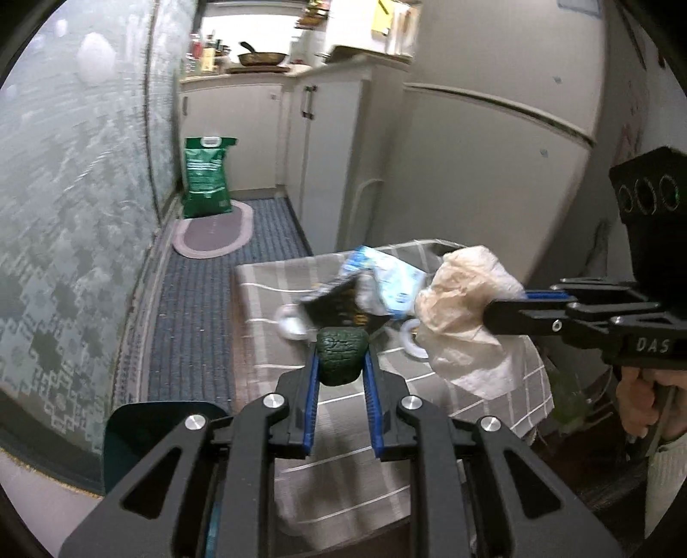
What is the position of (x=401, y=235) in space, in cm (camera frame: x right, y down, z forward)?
(12.6, -10.3, 53.7)

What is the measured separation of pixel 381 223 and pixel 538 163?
0.41 m

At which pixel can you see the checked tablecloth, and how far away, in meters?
[469, 409], 0.173 meters

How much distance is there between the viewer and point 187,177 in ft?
3.59

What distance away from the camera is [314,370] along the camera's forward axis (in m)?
0.10

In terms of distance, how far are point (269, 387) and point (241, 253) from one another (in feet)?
3.13

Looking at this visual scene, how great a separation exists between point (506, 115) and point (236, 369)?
409 mm

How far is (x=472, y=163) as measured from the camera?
318mm

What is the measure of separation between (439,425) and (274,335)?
0.16 metres

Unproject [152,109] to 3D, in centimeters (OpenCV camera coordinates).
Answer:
(-76.7, -71.2, 68.3)

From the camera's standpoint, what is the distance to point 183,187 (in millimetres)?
1217

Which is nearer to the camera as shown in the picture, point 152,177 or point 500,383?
point 500,383

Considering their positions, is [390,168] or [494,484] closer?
[494,484]

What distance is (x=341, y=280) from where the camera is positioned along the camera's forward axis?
203 millimetres

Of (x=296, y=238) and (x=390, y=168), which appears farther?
(x=296, y=238)

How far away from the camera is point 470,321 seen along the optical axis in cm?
11.9

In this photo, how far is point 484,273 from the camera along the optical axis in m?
0.12

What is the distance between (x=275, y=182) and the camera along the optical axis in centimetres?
140.6
